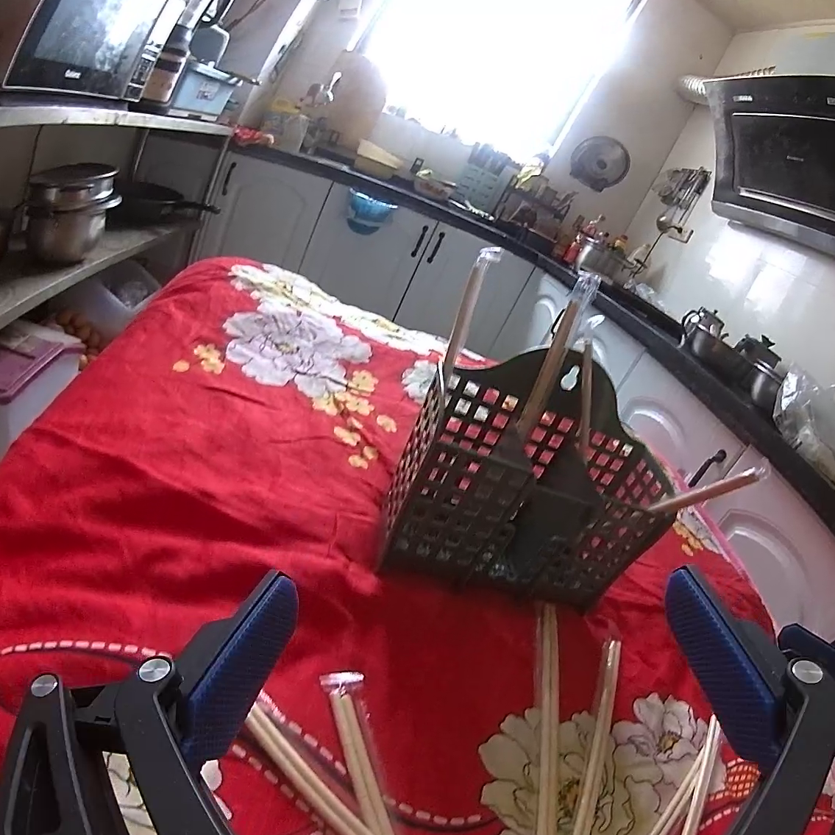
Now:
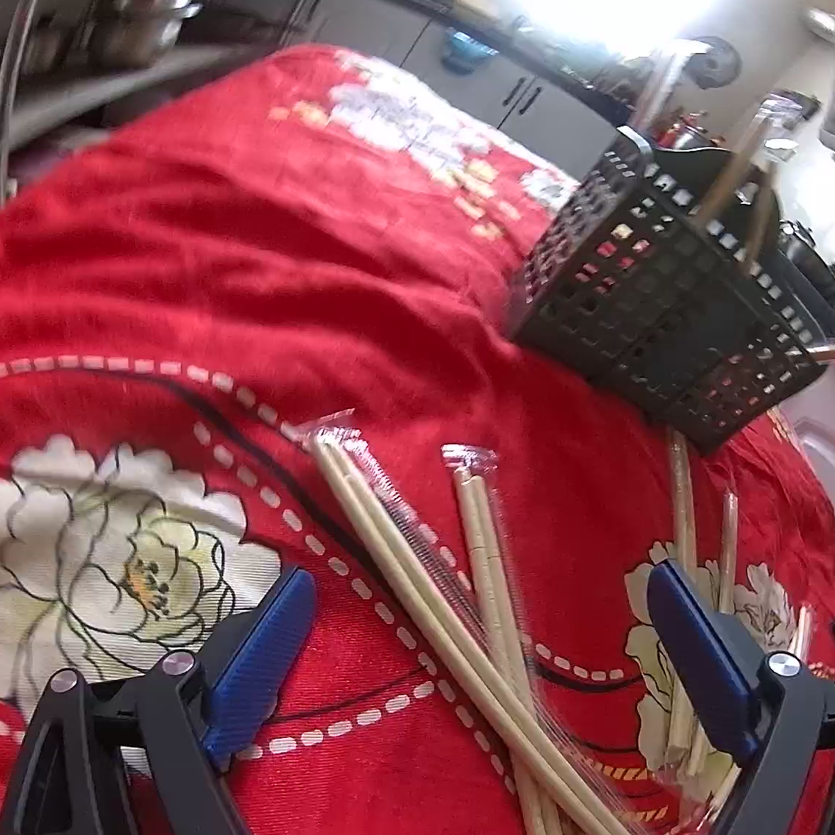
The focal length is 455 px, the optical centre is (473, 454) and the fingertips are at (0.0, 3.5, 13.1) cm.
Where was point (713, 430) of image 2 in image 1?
[585, 592]
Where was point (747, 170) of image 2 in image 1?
[564, 359]
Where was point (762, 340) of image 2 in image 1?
[598, 518]
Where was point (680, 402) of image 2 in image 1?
[543, 579]
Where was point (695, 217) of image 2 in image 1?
[524, 419]
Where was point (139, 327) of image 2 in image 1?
[105, 616]
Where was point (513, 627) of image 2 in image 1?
[377, 795]
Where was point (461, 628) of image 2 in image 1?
[336, 800]
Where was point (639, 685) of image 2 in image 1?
[496, 824]
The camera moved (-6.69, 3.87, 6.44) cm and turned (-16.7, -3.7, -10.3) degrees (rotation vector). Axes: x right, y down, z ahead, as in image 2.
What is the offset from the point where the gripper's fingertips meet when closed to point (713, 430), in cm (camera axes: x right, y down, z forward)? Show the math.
Match in image 1: (585, 592)
Lens distortion: too large to triangulate
Depth ~ 27.5 cm
Right of the camera ~ 16.1 cm
Down from the camera ~ -1.6 cm
From the fingertips = (right, down, depth) - fingertips = (16.1, -1.6, 27.5) - (0.0, 3.5, 13.1) = (16.1, -5.1, 14.4) cm
Between the fingers? no
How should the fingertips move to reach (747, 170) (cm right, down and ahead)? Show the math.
Match in image 1: (564, 359)
Lens distortion: too large to triangulate
Depth ~ 18.9 cm
Right of the camera ~ 15.8 cm
Down from the camera ~ -16.5 cm
From the fingertips = (right, down, depth) - fingertips = (15.8, -16.5, 18.9) - (0.0, 3.5, 13.1) = (15.8, -20.0, 5.8) cm
Between the fingers? no
